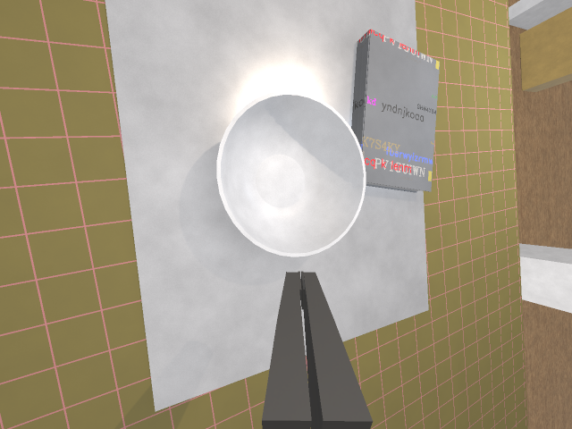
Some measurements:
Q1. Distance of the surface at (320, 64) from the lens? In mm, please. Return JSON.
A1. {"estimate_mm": 260}

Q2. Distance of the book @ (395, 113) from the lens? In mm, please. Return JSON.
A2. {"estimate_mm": 276}

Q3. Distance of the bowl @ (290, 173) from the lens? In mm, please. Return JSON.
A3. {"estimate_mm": 245}

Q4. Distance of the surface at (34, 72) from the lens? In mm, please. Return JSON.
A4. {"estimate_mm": 170}

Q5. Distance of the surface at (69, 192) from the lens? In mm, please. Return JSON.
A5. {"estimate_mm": 179}

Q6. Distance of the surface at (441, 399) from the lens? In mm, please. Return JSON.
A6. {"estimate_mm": 358}

